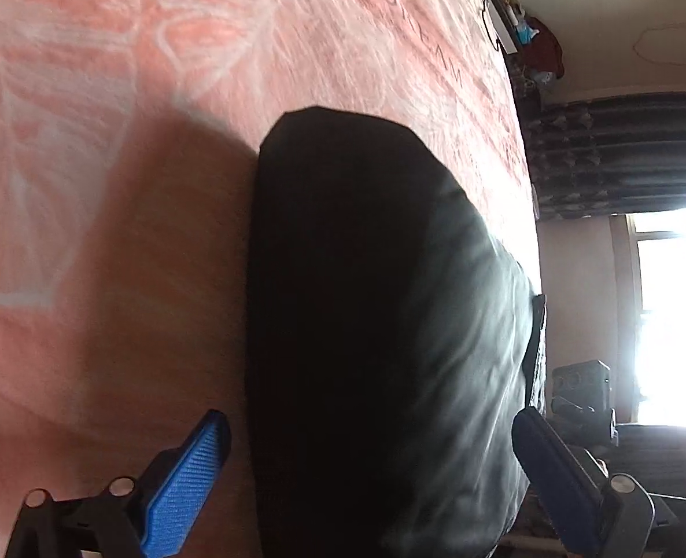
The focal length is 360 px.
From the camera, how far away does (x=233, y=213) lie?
0.467 feet

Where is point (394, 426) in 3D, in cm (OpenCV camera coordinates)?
(1.7, 4.9, 11.0)

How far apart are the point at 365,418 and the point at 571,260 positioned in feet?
8.210

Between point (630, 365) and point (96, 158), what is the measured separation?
8.561 feet

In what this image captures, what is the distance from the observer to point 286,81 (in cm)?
16.9

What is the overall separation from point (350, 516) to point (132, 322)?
101mm

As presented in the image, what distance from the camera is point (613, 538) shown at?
1.56 inches

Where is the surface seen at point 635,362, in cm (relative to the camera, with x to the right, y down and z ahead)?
(190.7, 50.5, 169.9)

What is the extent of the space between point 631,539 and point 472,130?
45.4cm

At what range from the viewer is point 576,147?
202.3 centimetres

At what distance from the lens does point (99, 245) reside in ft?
0.320

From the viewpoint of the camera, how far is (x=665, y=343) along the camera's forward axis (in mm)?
1619

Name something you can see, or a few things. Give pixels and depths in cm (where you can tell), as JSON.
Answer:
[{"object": "cluttered bedside shelf", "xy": [522, 25], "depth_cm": 133.8}, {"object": "fuzzy pink blanket", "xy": [54, 176]}]

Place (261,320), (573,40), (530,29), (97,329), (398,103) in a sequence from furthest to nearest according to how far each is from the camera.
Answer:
(573,40) → (530,29) → (398,103) → (261,320) → (97,329)

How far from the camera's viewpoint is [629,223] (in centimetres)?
181.2

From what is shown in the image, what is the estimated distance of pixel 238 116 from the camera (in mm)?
145

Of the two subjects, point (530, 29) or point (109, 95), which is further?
point (530, 29)

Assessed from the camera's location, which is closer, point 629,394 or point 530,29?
point 530,29
